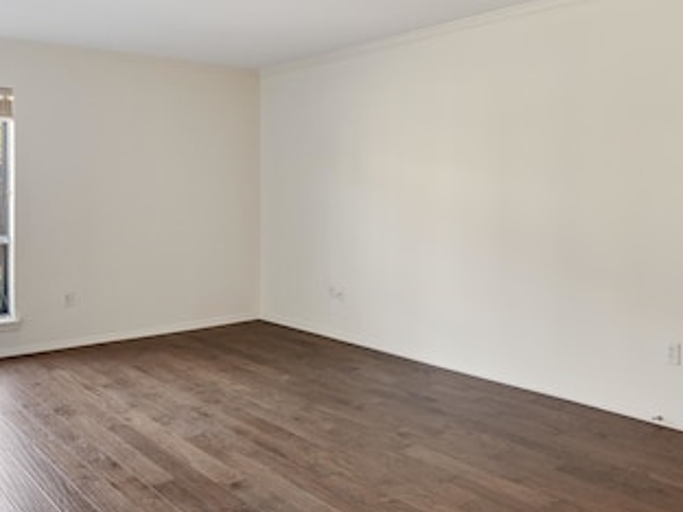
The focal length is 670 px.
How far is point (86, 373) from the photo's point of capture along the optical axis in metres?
4.89

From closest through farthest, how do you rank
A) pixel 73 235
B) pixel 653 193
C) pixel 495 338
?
pixel 653 193
pixel 495 338
pixel 73 235

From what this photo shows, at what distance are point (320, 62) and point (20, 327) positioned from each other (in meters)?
3.32

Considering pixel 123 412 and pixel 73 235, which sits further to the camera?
pixel 73 235

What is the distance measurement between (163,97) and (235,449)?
3.59 meters

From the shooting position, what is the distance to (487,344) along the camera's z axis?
15.5 feet

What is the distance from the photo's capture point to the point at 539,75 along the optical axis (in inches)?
167

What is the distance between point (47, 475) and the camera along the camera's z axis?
125 inches

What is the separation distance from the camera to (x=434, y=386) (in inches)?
180

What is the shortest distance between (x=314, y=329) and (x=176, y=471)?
3.01 meters

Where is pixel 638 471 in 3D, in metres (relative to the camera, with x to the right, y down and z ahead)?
(1.38, 0.99, 3.24)

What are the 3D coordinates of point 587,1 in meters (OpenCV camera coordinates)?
(1.48, -1.54, 3.95)

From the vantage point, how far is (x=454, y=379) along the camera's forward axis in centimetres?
473

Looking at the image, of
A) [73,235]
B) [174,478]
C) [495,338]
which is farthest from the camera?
[73,235]

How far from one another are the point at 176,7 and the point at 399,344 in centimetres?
299

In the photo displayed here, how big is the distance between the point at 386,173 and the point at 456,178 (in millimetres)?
728

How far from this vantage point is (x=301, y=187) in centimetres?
621

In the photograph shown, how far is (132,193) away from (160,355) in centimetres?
146

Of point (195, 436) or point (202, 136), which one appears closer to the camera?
point (195, 436)

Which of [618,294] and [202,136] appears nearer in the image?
[618,294]

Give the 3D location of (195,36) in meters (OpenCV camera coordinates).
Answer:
(-1.12, -1.69, 5.02)

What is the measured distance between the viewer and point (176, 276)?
6198 millimetres

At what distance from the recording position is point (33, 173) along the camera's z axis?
17.3 feet
